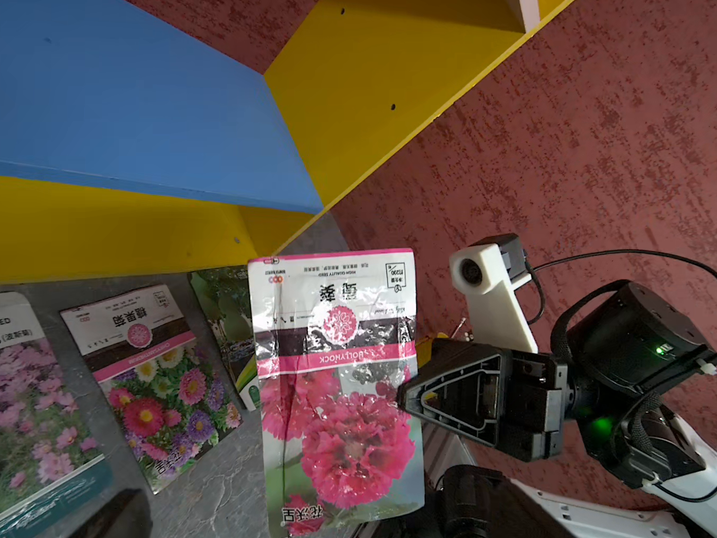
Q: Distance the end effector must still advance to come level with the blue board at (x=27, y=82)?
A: Roughly 198 millimeters.
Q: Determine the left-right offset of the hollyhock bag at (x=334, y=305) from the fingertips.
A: For the hollyhock bag at (x=334, y=305): 10 millimeters right.
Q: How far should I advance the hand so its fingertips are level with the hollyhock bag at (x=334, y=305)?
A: Something like 137 millimeters.
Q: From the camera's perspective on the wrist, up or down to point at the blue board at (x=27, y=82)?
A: It's up.
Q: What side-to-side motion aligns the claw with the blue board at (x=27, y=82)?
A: 184 millimeters left, roughly.
